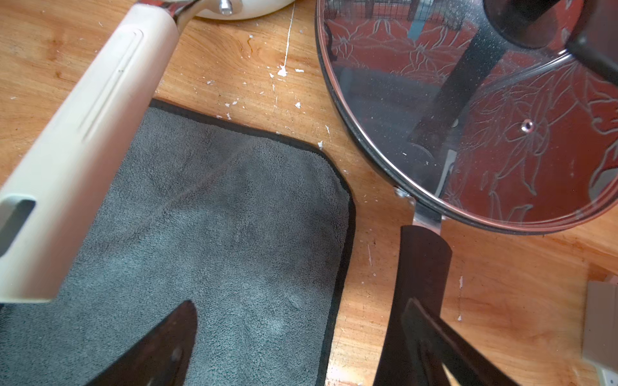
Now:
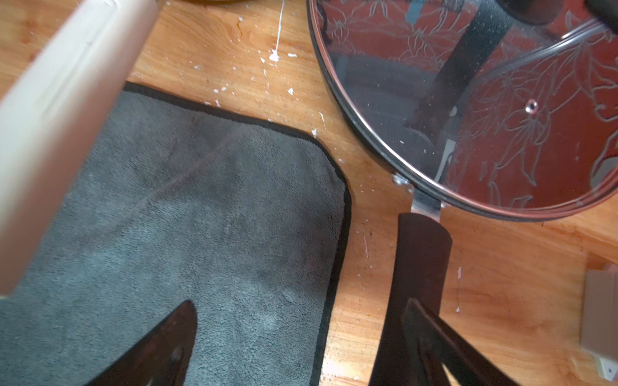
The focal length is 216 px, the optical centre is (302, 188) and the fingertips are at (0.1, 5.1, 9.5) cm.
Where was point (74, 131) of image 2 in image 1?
[108, 151]
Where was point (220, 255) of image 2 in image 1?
[230, 261]
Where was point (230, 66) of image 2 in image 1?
[240, 81]
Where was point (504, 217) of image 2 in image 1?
[503, 230]
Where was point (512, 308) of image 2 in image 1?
[514, 318]
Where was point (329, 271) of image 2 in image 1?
[334, 279]
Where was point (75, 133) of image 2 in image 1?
[109, 153]
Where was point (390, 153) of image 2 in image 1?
[392, 169]
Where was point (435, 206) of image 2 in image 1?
[436, 219]
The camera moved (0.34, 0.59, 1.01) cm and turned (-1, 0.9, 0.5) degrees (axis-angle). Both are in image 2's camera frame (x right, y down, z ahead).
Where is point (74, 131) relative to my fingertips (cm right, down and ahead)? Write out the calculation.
Match in image 1: (108, 151)
Lens distortion: small
With the camera's turn undone = (108, 151) rotated by (1, -0.9, -0.5) degrees = (101, 148)
Shift in x = 101 − 74 = 27 px
Pixels from centre = 101 − 302 = -201 px
Depth = (focal length × move right − pixels from centre × move ahead) ÷ shift = (216 × 0.34 − (-201) × 1.01) ÷ 27 = (73.44 − (-203.01)) ÷ 27 = 276.45 ÷ 27 = 10.2 cm
Right of the camera ≈ -10.8 cm
Down from the camera ≈ -2.5 cm
Offset = (right, down, depth) − fingertips = (-10.8, -2.5, 10.2) − (0.1, 5.1, 9.5) = (-10.9, -7.6, 0.7) cm
Between the fingers? no
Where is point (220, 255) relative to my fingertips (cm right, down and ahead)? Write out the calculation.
Match in image 1: (230, 261)
Lens distortion: small
With the camera's turn undone = (230, 261) rotated by (1, -0.9, -0.5) degrees = (227, 258)
Shift in x = 227 − 220 = 7 px, too small to triangulate
Depth by eye ≈ 20.0 cm
Right of the camera ≈ -7.5 cm
Down from the camera ≈ 5.8 cm
Offset = (right, down, depth) − fingertips = (-7.5, 5.8, 20.0) − (0.1, 5.1, 9.5) = (-7.6, 0.7, 10.5) cm
Between the fingers? no
